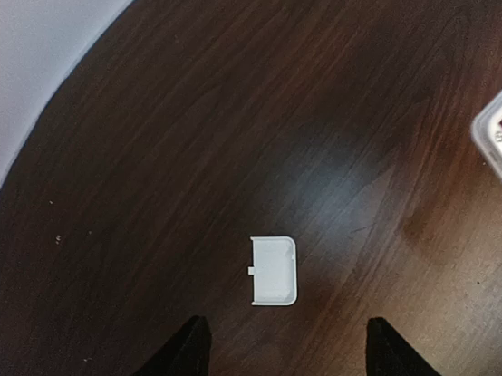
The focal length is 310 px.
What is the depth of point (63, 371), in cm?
24.1
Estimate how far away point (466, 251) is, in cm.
22.5
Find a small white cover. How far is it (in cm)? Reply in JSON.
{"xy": [273, 272], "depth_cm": 23.9}
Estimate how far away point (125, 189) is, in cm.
28.8
